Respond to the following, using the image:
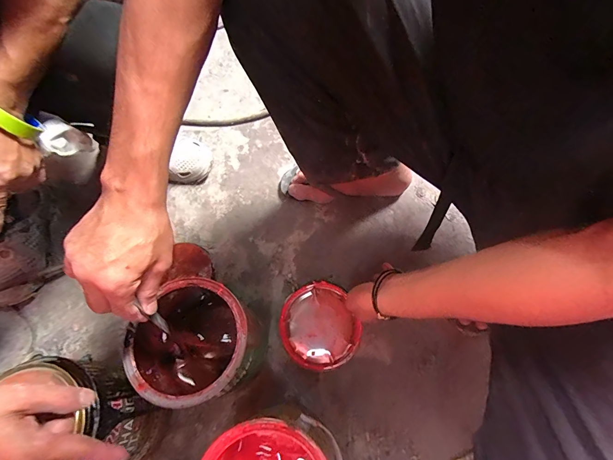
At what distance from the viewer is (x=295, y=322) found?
655mm

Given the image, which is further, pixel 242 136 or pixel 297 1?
pixel 242 136

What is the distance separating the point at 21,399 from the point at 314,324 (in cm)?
41.8

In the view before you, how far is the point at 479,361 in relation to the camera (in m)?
0.575

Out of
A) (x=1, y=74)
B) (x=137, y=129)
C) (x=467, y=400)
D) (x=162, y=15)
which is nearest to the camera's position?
(x=162, y=15)

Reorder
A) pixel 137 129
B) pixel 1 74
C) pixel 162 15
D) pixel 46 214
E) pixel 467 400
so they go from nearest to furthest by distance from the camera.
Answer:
pixel 162 15 → pixel 137 129 → pixel 1 74 → pixel 467 400 → pixel 46 214

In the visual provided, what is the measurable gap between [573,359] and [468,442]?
13.12 inches

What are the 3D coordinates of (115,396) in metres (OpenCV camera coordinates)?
(-0.252, 0.220, 0.436)

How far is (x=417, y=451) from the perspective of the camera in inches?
21.22

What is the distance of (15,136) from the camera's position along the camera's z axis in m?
0.381

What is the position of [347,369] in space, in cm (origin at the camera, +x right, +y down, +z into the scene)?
(7.5, 25.1, 59.8)

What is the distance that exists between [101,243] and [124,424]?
0.283m

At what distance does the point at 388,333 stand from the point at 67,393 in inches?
19.10

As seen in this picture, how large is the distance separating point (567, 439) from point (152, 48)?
47.7 centimetres

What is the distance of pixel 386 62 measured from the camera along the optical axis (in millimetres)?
327

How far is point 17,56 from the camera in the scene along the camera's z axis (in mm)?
358

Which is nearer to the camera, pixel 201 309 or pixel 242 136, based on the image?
pixel 201 309

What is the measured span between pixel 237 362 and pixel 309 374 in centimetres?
21.9

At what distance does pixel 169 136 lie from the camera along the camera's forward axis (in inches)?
12.20

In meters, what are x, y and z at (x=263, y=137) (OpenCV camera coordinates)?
(-0.101, -0.218, 0.784)

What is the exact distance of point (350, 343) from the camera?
605mm

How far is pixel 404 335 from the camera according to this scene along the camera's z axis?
609 millimetres

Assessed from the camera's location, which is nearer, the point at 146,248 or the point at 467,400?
the point at 146,248
